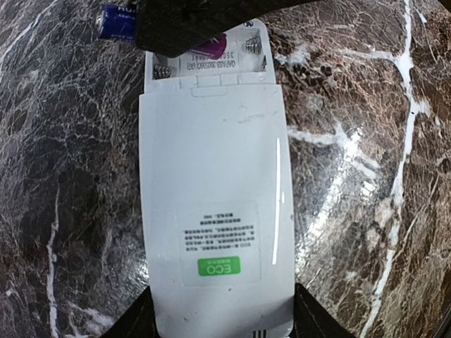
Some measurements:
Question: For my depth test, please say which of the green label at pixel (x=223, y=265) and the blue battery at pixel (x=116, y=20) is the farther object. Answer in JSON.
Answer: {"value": "green label"}

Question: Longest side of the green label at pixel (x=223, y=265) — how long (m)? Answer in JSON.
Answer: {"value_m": 0.014}

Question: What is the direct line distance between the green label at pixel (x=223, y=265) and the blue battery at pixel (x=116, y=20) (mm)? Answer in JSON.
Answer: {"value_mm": 83}

